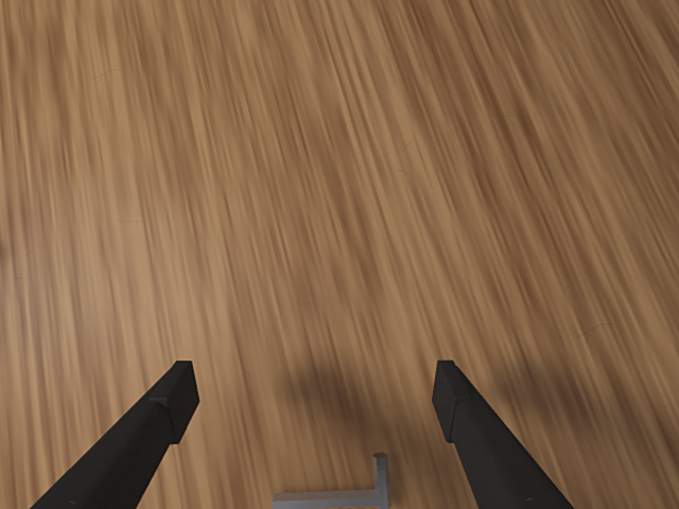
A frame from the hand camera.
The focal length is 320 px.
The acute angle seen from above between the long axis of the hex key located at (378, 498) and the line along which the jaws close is 3 deg.
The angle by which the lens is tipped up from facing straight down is 10 deg.
